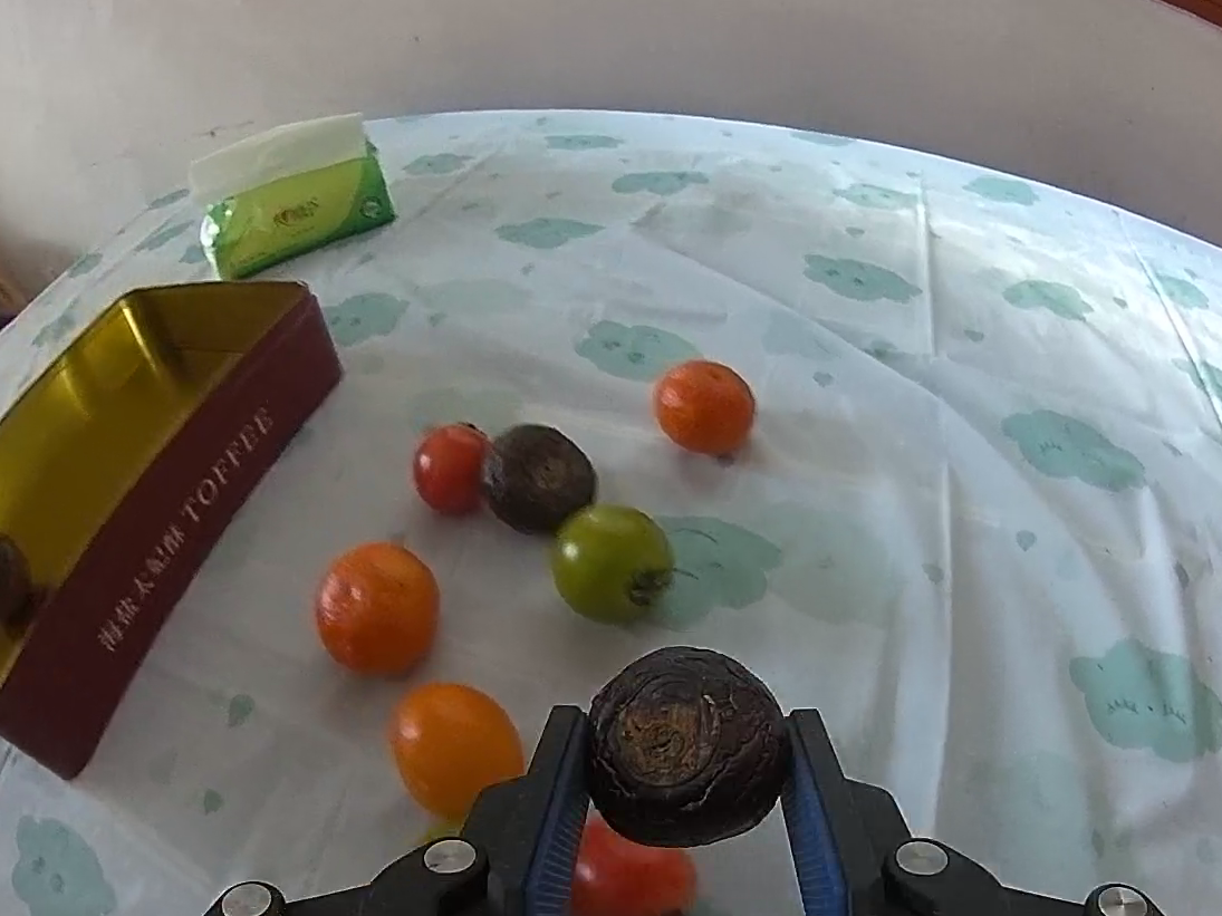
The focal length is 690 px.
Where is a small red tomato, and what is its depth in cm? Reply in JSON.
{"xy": [445, 464], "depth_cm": 22.9}
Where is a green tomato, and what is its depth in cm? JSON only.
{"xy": [613, 555], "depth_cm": 19.5}
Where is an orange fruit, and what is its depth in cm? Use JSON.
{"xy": [377, 595], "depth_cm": 18.6}
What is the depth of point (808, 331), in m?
0.313
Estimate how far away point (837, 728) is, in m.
0.194
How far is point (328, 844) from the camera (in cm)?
16.8
